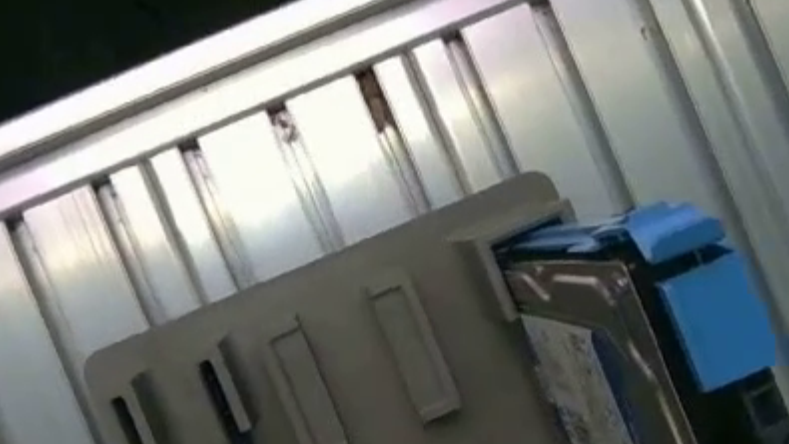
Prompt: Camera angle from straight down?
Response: 6°

